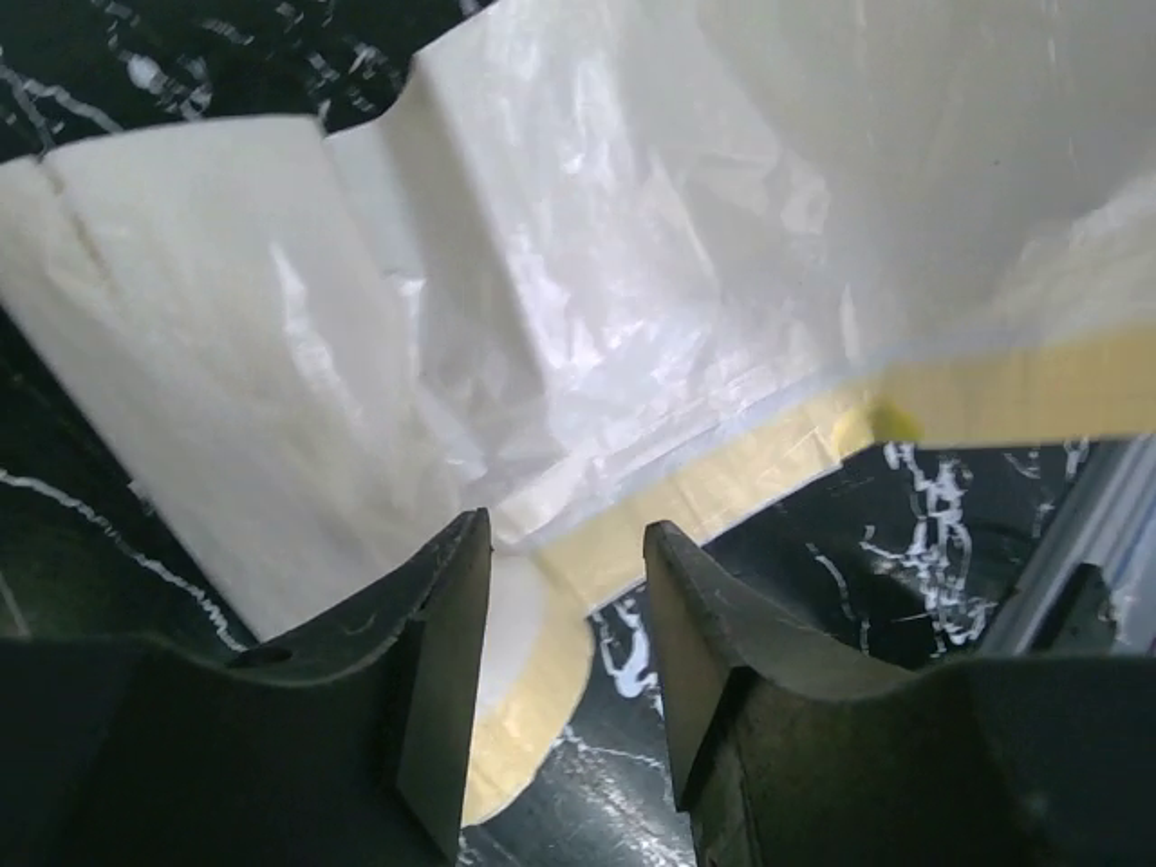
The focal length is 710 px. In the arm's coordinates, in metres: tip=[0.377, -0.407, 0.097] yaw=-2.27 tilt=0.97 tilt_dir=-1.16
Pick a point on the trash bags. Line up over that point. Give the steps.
Trash bags: pixel (596, 271)
Going straight down, the gripper lands at: (426, 493)
Gap right in the image ≈ 0.055 m
Gap up in the image ≈ 0.074 m
Image right, in the arm's axes = (cos(yaw), sin(yaw)) = (cos(-2.27), sin(-2.27)) = (-0.644, -0.765)
Image up, in the arm's axes = (-sin(yaw), cos(yaw)) = (0.765, -0.644)
Move = gap right * image right + gap up * image up = 0.055 * (-0.644, -0.765) + 0.074 * (0.765, -0.644) = (0.021, -0.090) m
Target = tip + move = (0.377, -0.407) + (0.021, -0.090) = (0.398, -0.497) m
Length of the move = sqrt(0.021^2 + (-0.090)^2) = 0.092 m
Already lined up (within 0.02 m)? 0.092 >= 0.02, so no
